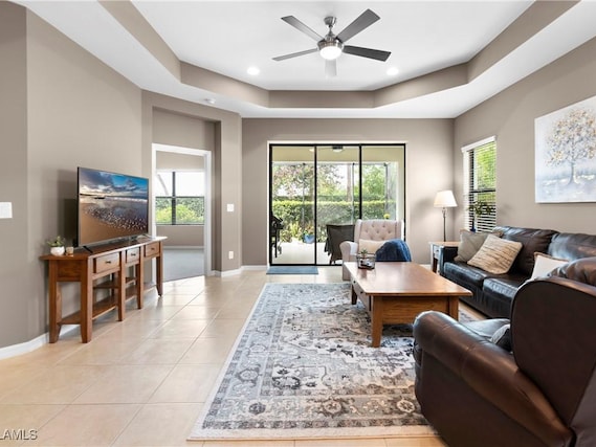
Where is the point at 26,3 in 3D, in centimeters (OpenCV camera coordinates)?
(-224, -182, 257)

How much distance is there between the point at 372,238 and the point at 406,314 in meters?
2.69

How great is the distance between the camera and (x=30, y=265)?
2660 millimetres

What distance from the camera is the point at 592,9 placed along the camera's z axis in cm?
256

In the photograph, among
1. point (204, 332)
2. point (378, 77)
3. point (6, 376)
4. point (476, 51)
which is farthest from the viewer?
point (378, 77)

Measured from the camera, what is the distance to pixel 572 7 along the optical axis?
255cm

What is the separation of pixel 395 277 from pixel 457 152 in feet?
12.9

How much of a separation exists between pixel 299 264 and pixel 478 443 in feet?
17.0

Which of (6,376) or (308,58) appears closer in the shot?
(6,376)

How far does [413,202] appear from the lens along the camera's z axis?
600 centimetres

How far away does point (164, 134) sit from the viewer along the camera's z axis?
16.1 feet

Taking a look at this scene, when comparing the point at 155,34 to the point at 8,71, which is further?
the point at 155,34

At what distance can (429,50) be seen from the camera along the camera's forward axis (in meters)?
3.94

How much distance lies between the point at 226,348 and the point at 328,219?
4108 mm

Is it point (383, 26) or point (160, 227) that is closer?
point (383, 26)

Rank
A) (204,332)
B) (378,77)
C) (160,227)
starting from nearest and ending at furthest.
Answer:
(204,332) < (378,77) < (160,227)

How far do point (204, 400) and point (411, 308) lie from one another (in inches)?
67.1

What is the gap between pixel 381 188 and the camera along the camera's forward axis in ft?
20.6

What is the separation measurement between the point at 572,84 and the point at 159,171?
9.60 meters

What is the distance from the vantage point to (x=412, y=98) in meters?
4.86

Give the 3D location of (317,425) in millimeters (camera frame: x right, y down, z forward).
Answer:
(110, 1101, 1688)

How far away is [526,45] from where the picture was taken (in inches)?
125

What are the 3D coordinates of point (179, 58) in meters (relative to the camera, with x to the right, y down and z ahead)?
(-1.57, -2.20, 4.13)
